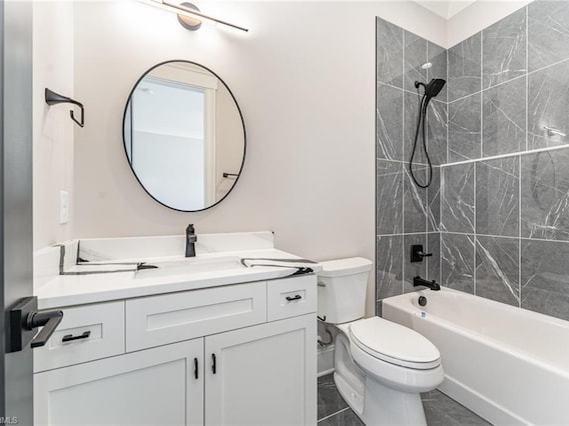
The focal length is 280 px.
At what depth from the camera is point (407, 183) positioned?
2.22 meters

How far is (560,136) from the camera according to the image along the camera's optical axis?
1.68 metres

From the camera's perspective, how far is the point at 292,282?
118cm

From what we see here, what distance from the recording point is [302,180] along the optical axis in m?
1.79

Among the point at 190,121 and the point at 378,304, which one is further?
the point at 378,304

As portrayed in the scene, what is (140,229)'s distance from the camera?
4.61ft

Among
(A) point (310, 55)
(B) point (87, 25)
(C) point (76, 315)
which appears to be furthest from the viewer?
(A) point (310, 55)

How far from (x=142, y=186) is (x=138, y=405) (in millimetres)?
910

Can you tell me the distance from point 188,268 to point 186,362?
423mm

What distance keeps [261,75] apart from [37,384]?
163 cm

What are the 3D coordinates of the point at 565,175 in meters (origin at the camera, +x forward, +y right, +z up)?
(1.65, 1.71, 0.23)

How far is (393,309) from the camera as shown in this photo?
2008 millimetres

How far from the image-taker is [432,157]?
7.66ft

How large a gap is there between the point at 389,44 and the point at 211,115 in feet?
4.91

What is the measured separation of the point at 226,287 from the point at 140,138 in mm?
868

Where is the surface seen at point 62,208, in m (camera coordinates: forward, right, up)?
(1.15, -0.87, 0.02)

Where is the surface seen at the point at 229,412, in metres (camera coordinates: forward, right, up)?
(1.06, -0.20, -0.74)

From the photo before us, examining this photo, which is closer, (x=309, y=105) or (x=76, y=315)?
(x=76, y=315)

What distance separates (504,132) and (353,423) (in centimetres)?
214

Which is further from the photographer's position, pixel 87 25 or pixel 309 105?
pixel 309 105

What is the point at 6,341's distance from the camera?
444 mm

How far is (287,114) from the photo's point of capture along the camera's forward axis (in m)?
1.74

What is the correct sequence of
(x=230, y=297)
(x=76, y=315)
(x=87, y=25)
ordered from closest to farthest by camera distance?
1. (x=76, y=315)
2. (x=230, y=297)
3. (x=87, y=25)
